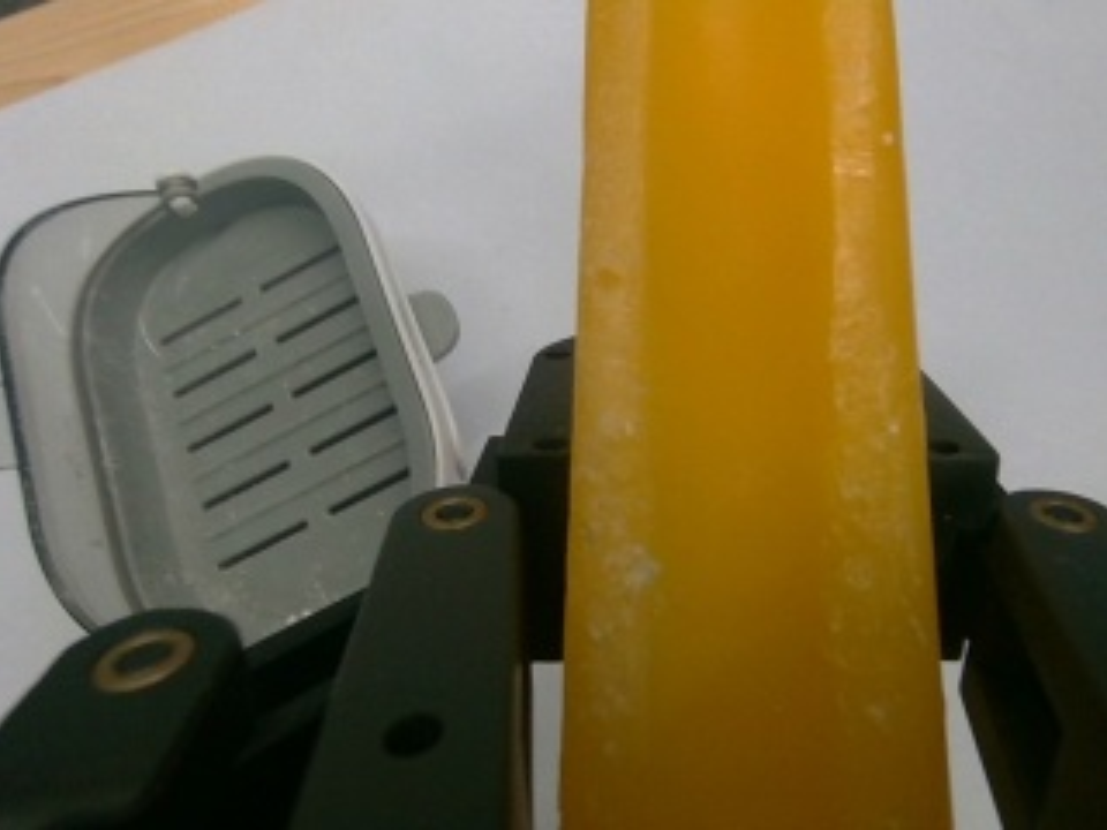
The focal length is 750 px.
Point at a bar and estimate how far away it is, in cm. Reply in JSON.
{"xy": [748, 191], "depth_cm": 7.7}
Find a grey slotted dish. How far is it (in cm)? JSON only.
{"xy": [219, 392], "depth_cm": 19.5}
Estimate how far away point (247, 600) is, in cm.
18.0
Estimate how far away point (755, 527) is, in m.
0.071
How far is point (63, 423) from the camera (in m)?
0.176
